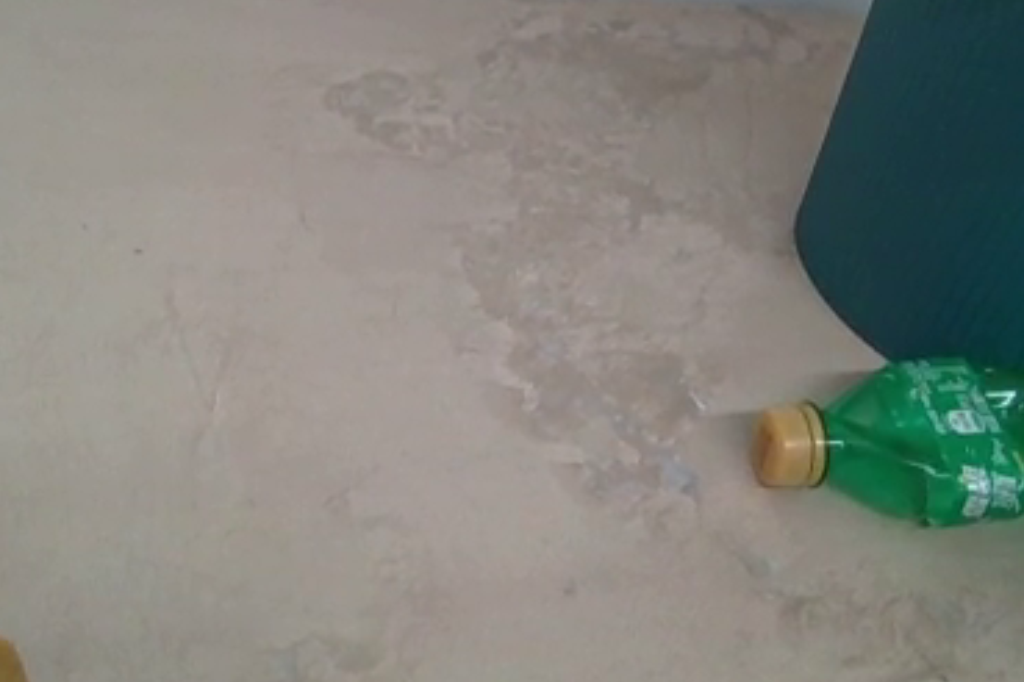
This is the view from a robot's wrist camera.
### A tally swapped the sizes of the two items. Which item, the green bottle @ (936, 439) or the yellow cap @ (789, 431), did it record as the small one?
the green bottle

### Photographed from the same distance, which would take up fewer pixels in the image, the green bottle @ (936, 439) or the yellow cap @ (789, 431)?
the yellow cap

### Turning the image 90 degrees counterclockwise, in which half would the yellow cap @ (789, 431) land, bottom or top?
top

